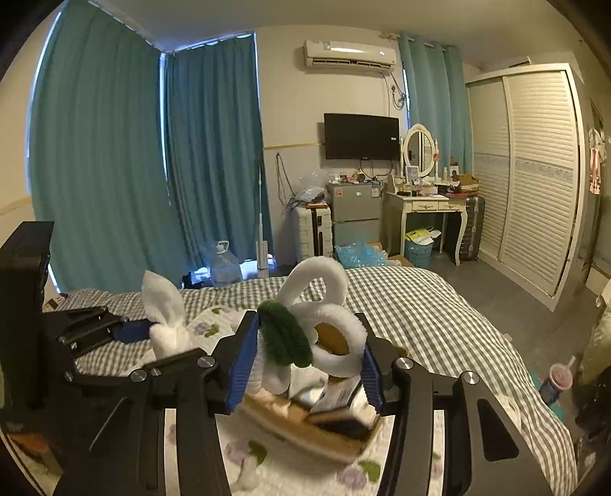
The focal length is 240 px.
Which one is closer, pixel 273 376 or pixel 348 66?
pixel 273 376

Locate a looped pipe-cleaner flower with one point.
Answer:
(317, 331)

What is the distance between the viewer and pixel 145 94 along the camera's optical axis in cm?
125.1

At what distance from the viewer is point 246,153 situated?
1997 mm

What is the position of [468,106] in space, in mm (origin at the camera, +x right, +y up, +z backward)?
(1845, 1689, -1759)

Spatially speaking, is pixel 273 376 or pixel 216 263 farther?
pixel 216 263

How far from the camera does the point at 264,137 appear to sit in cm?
193.2

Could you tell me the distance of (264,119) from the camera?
1.872m

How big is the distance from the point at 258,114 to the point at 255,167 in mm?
517

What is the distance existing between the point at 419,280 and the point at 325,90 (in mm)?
1964

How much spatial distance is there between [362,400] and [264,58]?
98.38 inches

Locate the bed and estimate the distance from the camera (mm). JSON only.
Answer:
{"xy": [419, 305], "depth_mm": 542}

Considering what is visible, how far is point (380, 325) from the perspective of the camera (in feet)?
1.681

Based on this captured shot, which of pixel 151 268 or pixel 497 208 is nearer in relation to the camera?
pixel 151 268

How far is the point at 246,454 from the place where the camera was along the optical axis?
0.263 meters

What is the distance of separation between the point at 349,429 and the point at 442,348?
0.292 m

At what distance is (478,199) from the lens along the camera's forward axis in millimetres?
1798

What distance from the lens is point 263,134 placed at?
192.2cm

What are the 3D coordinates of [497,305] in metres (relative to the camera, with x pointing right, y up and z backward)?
(1.525, -0.393, -1.364)
